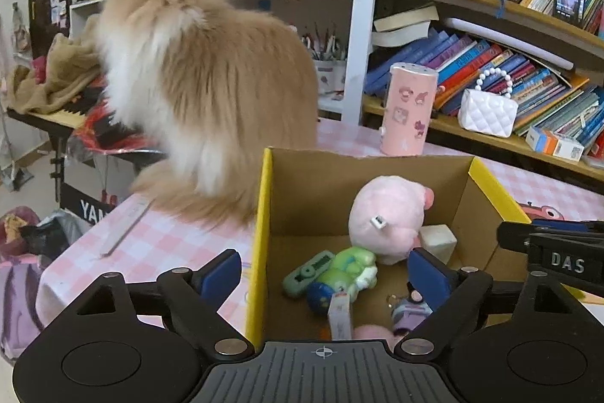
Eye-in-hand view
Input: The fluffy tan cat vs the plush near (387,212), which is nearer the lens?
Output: The plush.
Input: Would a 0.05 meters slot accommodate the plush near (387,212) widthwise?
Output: No.
